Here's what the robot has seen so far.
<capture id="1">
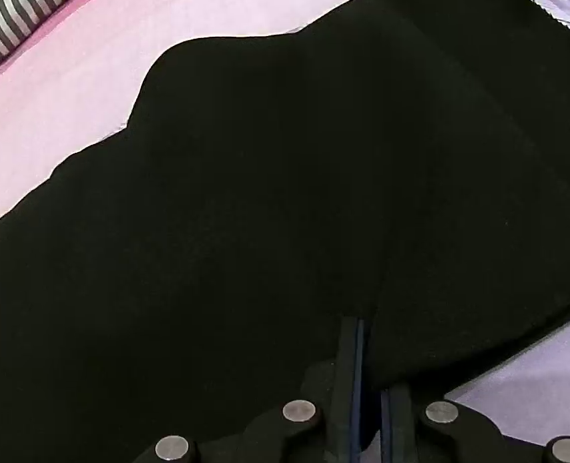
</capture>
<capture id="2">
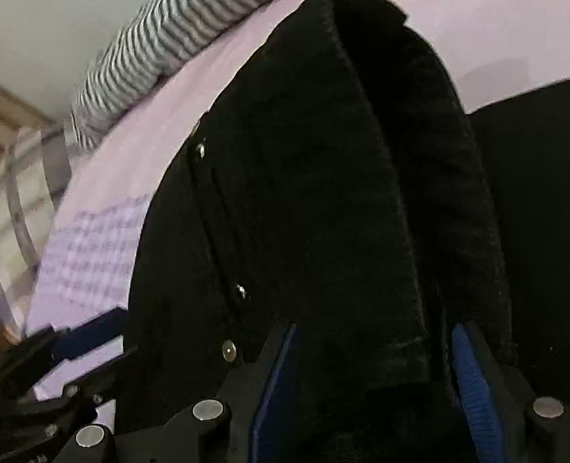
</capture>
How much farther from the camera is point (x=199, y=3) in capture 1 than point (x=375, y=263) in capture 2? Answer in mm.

138

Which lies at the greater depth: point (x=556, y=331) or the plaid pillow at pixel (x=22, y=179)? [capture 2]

plaid pillow at pixel (x=22, y=179)

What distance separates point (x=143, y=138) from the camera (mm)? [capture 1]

186

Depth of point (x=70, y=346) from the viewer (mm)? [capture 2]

238

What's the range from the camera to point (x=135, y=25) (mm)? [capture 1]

285

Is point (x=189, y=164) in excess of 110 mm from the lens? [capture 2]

Yes.

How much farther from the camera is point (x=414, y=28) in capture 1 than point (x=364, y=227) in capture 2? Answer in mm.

40

